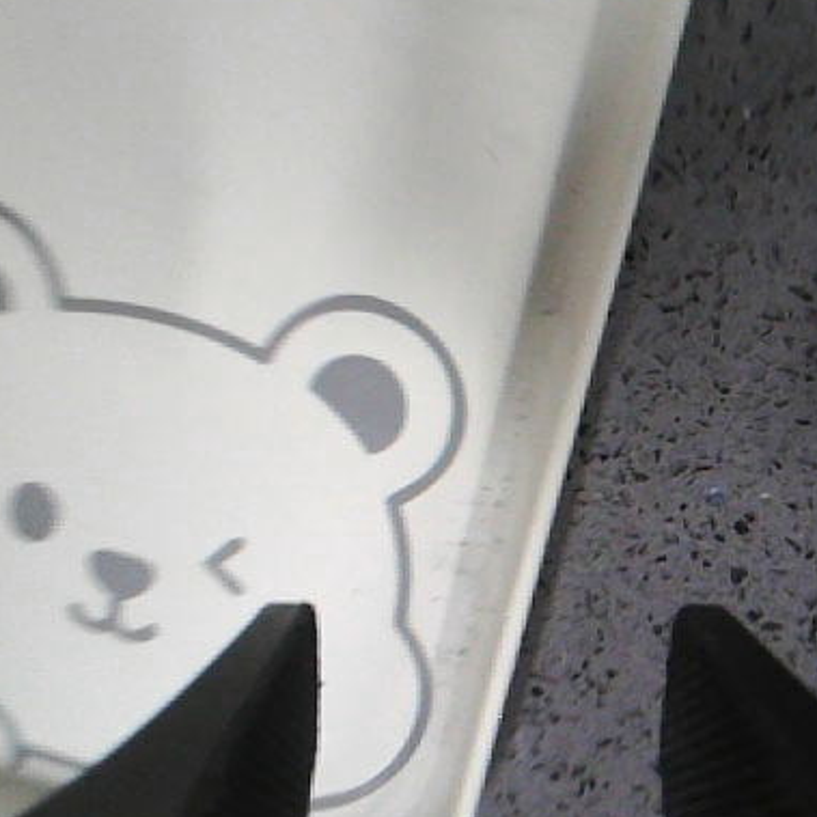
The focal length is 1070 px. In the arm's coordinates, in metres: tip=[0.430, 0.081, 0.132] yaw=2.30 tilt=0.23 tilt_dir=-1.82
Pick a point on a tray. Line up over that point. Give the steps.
Tray: pixel (218, 246)
Going straight down, the gripper lands at: (539, 527)
Offset right in the picture ≈ -0.056 m
Offset up in the picture ≈ 0.046 m
Picture right, in the arm's axes = (cos(yaw), sin(yaw)) = (cos(2.30), sin(2.30)) = (-0.666, 0.746)
Picture up, in the arm's axes = (-sin(yaw), cos(yaw)) = (-0.746, -0.666)
Move = offset right * picture right + offset up * picture up = -0.056 * (-0.666, 0.746) + 0.046 * (-0.746, -0.666) = (0.003, -0.072) m
Goal = tip + move = (0.430, 0.081) + (0.003, -0.072) = (0.433, 0.009) m
Length of the move = sqrt(0.003^2 + (-0.072)^2) = 0.072 m
Already lined up (within 0.02 m)? 0.072 >= 0.02, so no
